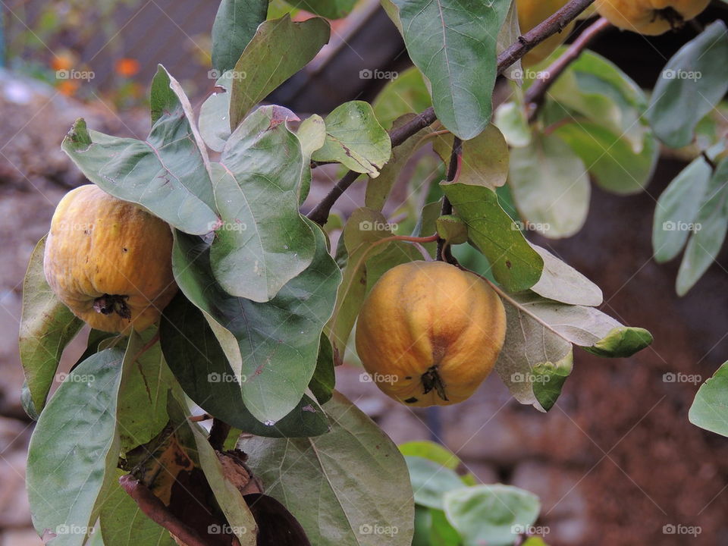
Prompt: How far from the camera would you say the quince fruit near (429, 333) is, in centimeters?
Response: That's 61.6 centimeters.

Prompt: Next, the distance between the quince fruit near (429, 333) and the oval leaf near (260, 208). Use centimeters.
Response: I get 12.9 centimeters.

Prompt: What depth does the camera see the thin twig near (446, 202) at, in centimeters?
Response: The depth is 65.0 centimeters.

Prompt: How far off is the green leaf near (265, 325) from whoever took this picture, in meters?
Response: That's 0.560 meters.

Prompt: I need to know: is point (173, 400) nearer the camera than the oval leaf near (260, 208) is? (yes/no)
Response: no

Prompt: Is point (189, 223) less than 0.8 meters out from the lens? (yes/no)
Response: yes

